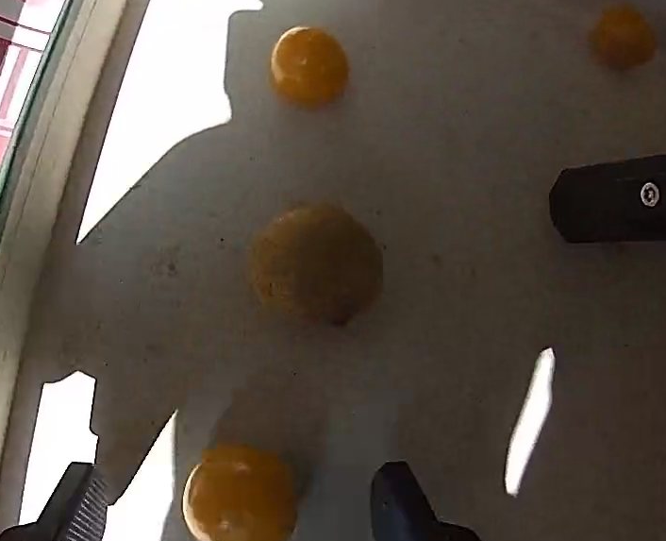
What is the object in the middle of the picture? A round, dull brownish-yellow object
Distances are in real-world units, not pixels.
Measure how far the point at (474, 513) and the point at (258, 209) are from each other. Around 9cm.
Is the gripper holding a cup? No, there's no cup.
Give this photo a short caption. Round orange and brownish objects lie on a grey surface with bright patches of sunlight.
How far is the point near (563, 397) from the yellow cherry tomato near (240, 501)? Around 9cm.
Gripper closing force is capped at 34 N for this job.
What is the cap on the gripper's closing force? 34 N
